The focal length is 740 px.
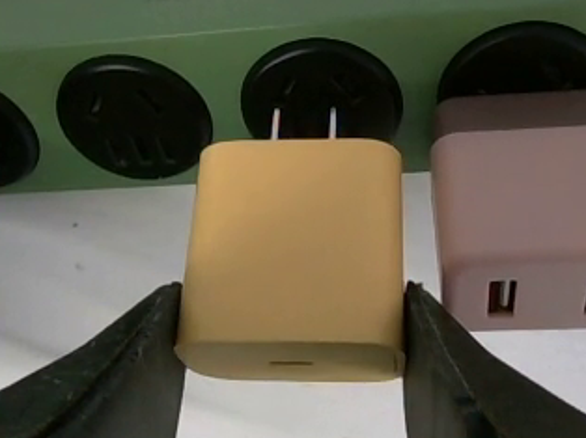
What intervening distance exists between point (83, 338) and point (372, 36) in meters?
0.187

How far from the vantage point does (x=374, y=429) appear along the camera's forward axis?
31.3 centimetres

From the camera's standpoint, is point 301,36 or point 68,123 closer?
point 301,36

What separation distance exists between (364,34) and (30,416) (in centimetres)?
10.4

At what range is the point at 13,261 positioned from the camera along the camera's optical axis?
26.2 centimetres

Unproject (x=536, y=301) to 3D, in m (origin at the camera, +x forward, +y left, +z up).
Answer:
(0.141, -0.047, -0.016)

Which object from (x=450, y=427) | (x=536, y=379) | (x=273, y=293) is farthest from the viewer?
(x=536, y=379)

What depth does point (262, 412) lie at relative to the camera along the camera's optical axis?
31.2cm

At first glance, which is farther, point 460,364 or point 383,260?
point 383,260

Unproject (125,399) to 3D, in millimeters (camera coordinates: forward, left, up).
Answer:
(102, 23, -25)

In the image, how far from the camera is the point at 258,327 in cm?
13.1

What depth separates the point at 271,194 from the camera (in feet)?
0.465

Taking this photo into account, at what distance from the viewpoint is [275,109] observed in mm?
165

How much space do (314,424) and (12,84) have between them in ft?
0.654

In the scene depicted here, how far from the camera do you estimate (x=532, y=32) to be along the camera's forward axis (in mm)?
146

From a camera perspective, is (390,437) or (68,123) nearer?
(68,123)

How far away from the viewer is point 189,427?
327 millimetres

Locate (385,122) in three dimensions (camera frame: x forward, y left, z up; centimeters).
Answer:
(16.5, -2.1, 2.2)

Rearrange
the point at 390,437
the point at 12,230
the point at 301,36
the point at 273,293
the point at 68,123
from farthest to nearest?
the point at 390,437, the point at 12,230, the point at 68,123, the point at 301,36, the point at 273,293

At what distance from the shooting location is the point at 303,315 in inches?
5.16

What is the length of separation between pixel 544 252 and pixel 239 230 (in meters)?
0.057

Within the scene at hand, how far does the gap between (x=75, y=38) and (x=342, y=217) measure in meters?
0.075

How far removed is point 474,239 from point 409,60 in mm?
44
